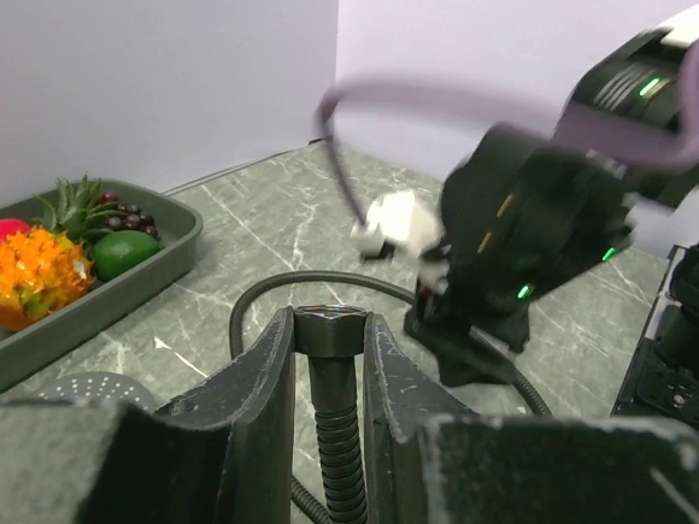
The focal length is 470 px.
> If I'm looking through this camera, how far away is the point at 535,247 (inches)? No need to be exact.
Estimated at 10 inches.
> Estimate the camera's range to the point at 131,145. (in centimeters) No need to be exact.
Depth: 74 centimeters.
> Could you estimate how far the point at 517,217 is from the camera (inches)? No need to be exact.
It's about 10 inches away.
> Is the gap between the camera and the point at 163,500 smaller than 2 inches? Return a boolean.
true
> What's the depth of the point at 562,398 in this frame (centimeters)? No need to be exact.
Its depth is about 48 centimeters.
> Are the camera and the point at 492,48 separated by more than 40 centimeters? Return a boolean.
true
